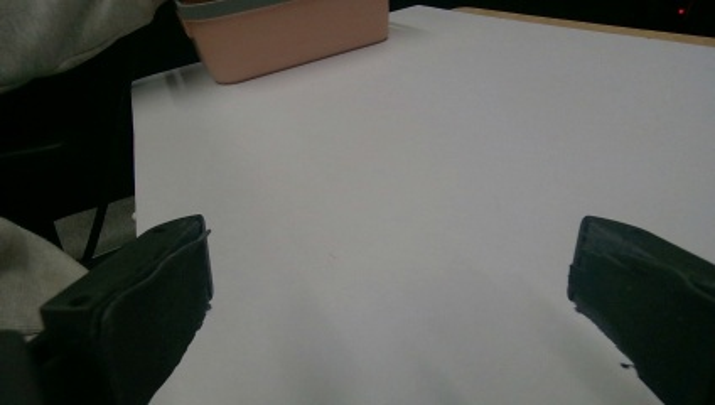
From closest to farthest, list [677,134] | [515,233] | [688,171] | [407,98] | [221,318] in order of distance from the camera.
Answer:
[221,318] → [515,233] → [688,171] → [677,134] → [407,98]

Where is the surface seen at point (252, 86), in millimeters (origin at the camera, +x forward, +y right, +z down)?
(407, -117, -128)

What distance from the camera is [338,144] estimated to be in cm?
28.1

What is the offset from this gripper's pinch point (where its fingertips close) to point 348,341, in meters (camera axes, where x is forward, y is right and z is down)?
(0.036, -0.012, 0.050)

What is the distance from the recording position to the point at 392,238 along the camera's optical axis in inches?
7.60

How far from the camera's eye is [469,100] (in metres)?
0.320

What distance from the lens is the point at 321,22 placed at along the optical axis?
0.433 meters

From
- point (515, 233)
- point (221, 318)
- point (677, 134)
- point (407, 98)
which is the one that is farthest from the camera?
point (407, 98)

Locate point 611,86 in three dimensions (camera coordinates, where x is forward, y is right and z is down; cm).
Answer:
(30.6, 21.4, -9.7)

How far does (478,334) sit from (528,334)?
0.062 ft

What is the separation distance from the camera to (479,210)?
0.203 meters

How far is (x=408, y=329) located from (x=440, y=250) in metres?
0.048

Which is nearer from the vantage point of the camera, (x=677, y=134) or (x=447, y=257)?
(x=447, y=257)

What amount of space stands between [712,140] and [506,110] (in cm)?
12.7

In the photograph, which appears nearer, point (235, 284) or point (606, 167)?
point (235, 284)

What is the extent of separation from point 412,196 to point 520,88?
184mm

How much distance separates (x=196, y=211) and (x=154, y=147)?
12.0cm

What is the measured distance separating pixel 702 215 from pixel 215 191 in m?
0.275

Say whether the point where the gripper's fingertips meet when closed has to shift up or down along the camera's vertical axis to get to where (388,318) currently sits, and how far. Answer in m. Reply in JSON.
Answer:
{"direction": "down", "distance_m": 0.042}

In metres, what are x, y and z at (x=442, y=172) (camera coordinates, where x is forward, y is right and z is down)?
(0.236, 0.055, -0.019)

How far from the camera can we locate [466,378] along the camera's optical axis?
0.131 metres

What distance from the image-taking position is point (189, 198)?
24.4 centimetres

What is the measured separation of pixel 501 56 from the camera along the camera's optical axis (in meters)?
0.402

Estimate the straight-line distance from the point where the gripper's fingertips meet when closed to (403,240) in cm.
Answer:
8.2

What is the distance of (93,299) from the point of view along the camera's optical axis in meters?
0.055

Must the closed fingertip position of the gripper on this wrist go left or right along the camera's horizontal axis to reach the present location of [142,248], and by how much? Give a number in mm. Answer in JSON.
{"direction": "left", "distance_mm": 50}

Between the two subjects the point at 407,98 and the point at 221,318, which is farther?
the point at 407,98
